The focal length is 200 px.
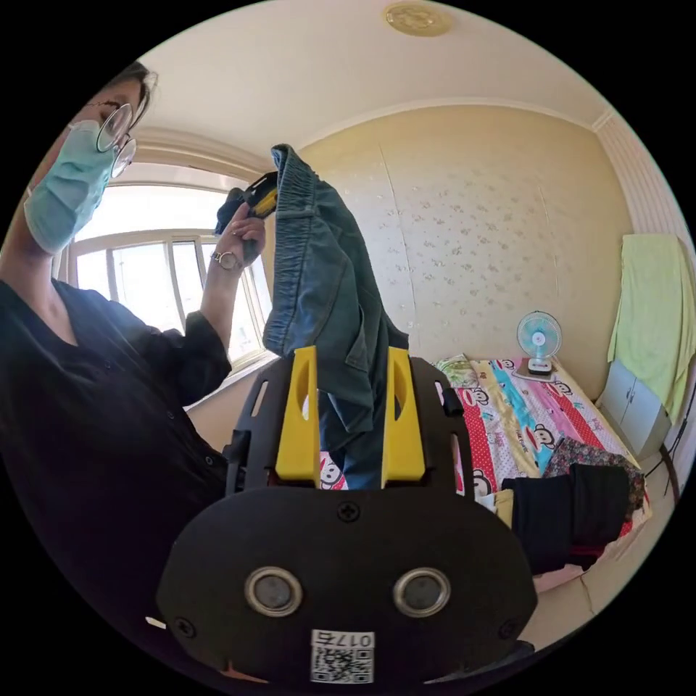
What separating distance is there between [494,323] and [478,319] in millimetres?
131

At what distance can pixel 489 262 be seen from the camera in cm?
118.2

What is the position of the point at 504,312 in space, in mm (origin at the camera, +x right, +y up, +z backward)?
(1200, 315, -1227)

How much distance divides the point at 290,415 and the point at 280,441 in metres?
0.012

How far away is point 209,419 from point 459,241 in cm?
224.1

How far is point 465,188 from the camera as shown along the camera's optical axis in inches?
41.51

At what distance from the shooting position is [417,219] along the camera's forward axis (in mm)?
1310

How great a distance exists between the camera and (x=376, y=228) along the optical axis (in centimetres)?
146.3

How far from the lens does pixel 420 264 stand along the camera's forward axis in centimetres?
142.8

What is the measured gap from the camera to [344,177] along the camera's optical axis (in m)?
1.380

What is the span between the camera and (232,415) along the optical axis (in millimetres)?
1362

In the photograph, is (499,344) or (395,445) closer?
(395,445)

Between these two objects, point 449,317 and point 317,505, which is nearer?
point 317,505

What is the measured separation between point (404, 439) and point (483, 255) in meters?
1.683

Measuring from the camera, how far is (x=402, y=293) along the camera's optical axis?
157.6cm

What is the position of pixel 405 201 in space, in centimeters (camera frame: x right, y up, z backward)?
(47.7, 120.3, -128.6)

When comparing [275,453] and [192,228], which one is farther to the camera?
[192,228]
